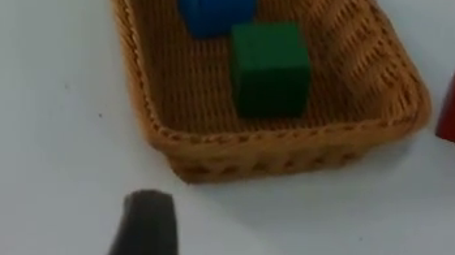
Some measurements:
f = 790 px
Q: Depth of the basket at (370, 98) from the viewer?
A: About 22.5 inches.
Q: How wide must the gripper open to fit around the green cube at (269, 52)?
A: About 2.1 inches.
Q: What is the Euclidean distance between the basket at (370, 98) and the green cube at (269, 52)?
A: About 3.2 inches.
